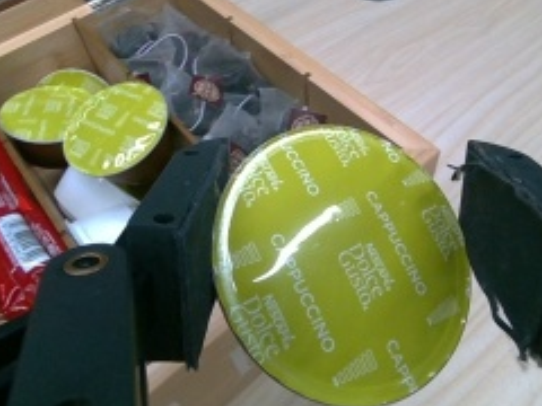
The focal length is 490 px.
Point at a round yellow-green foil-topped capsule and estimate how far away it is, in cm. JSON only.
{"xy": [342, 271], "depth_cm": 7.9}
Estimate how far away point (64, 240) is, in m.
0.21
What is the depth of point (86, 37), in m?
0.30
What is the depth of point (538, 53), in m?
0.37
